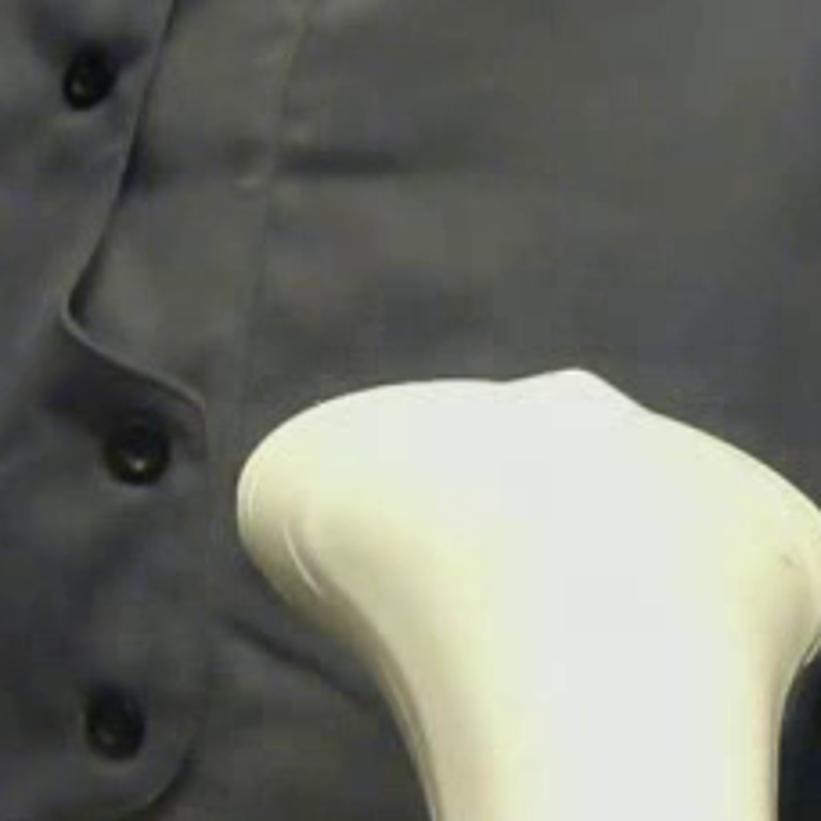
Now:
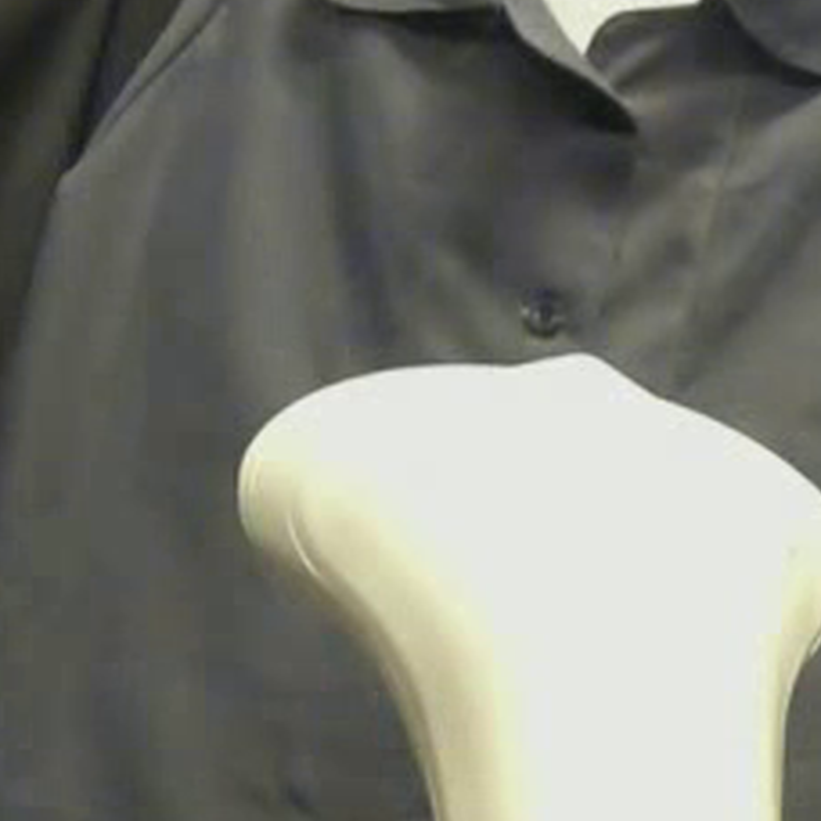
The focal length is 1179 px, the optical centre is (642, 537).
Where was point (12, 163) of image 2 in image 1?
out of view
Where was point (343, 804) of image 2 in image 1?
out of view
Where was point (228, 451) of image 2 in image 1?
out of view
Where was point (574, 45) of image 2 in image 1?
out of view
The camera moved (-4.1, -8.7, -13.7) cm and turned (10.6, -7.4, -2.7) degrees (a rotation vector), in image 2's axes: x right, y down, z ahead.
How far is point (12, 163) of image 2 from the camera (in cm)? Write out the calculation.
Match in image 1: out of view, so can't triangulate
Depth by eye ~ 103.6 cm
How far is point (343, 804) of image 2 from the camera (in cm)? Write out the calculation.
Match in image 1: out of view, so can't triangulate
Depth by eye ~ 40.7 cm
